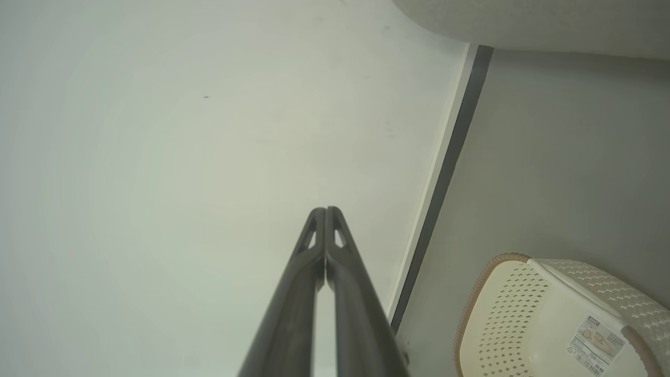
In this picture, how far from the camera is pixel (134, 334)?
Approximately 64.2 centimeters
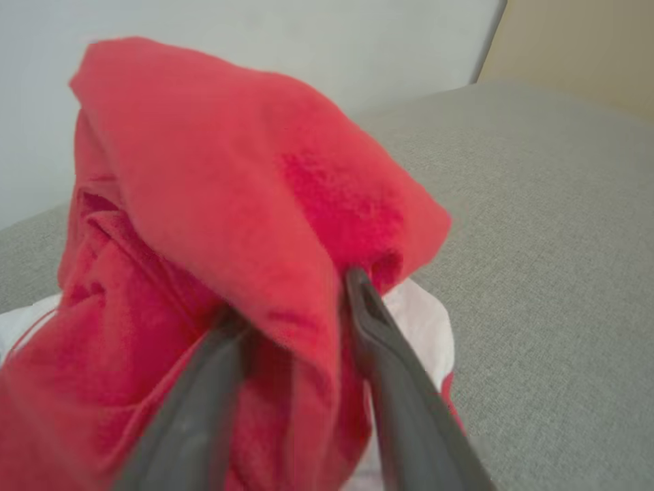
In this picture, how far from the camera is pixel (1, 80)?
Approximately 26.9 centimeters
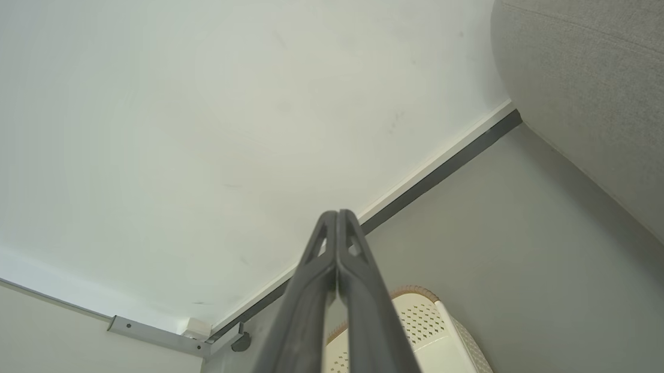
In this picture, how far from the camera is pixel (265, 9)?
Approximately 48.5 centimeters
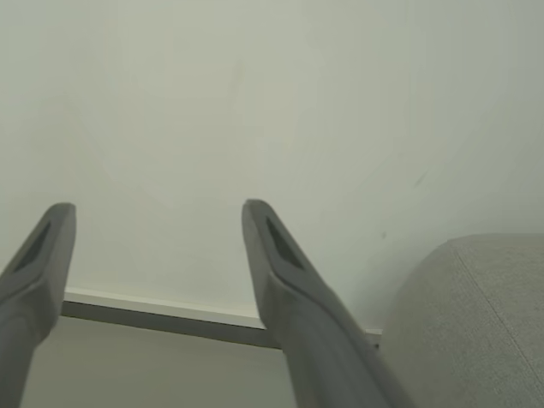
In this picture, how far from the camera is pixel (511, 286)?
Approximately 44.4 centimeters
